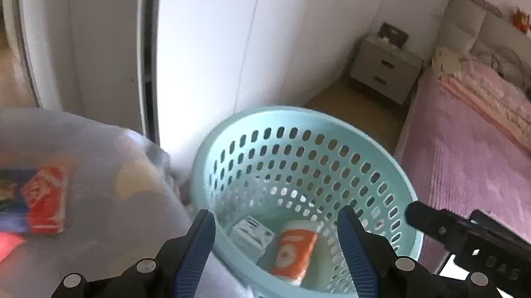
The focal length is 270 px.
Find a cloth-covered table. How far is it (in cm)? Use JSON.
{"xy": [112, 207], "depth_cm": 18.0}
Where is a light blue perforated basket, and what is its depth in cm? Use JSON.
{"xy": [386, 173], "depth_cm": 34.8}
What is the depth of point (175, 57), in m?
0.537
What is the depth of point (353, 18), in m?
1.544
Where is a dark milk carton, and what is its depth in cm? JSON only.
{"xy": [250, 234], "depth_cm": 34.9}
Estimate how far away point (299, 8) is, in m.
0.912
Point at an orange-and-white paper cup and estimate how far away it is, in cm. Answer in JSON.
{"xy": [293, 250], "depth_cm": 43.6}
